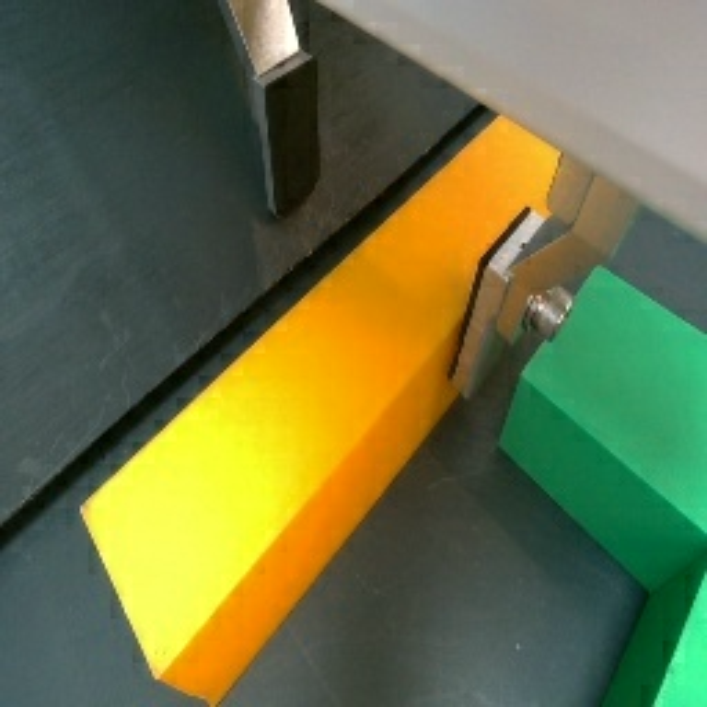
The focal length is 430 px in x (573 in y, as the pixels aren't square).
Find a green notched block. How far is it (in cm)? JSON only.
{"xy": [608, 415], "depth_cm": 10.9}
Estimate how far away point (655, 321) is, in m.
0.12
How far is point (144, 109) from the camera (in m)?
0.15
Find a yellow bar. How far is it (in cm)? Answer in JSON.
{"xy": [216, 528], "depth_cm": 9.5}
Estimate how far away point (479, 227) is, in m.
0.14
